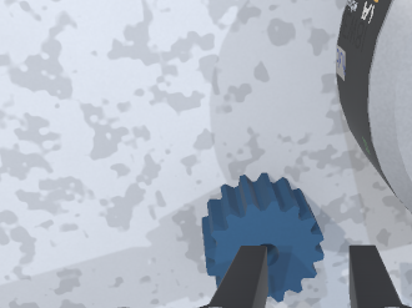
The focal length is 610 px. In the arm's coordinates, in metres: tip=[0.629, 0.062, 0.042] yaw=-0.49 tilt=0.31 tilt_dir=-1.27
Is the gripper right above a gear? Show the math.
Gear: pixel (261, 225)
Going straight down, the gripper lands at: (296, 237)
Offset right in the picture ≈ -0.008 m
Offset up in the picture ≈ 0.005 m
Picture right, in the arm's axes = (cos(yaw), sin(yaw)) = (cos(-0.49), sin(-0.49)) = (0.882, -0.471)
Picture up, in the arm's axes = (-sin(yaw), cos(yaw)) = (0.471, 0.882)
Move = offset right × picture right + offset up × picture up = -0.008 × (0.882, -0.471) + 0.005 × (0.471, 0.882) = (-0.005, 0.008) m
New position = tip + move = (0.629, 0.062) + (-0.005, 0.008) = (0.624, 0.070) m
Length of the move = √((-0.005)² + 0.008²) = 0.009 m
Lined up (within 0.02 m)? 0.009 < 0.02, so yes
